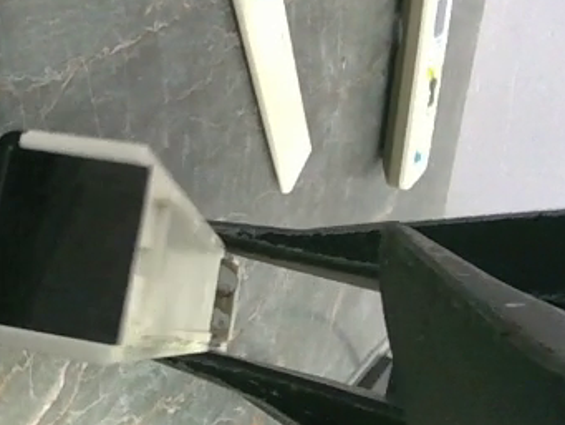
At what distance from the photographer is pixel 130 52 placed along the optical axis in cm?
19.0

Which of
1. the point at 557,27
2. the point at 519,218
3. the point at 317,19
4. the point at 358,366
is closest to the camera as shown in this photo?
the point at 519,218

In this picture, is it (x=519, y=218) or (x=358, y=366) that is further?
(x=358, y=366)

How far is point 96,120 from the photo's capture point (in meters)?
0.184

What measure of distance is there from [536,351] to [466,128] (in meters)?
0.690

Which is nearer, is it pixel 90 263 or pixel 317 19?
pixel 90 263

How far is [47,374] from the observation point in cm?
19.1

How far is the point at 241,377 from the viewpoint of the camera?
0.186m

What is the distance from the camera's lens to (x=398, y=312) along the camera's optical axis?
0.141 metres

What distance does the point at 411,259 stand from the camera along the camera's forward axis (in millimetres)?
133

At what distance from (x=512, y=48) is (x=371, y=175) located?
350mm

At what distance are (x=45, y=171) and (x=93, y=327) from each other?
22 mm

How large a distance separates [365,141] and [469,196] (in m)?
0.375

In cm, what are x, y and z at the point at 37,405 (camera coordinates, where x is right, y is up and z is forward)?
(-6.6, -5.2, 19.0)

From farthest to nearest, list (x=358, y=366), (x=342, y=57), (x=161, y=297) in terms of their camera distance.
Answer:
(x=358, y=366)
(x=342, y=57)
(x=161, y=297)

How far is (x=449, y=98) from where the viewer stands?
645 mm

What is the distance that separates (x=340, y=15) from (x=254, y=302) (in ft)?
0.454

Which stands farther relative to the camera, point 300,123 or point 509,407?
point 300,123

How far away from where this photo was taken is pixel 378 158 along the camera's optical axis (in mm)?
459

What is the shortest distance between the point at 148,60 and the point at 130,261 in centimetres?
11.8

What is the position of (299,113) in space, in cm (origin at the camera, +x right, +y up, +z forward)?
(0.6, 4.2, 30.8)

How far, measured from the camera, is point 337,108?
0.363 m

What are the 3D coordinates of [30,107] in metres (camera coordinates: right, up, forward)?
(-0.059, 0.024, 0.159)
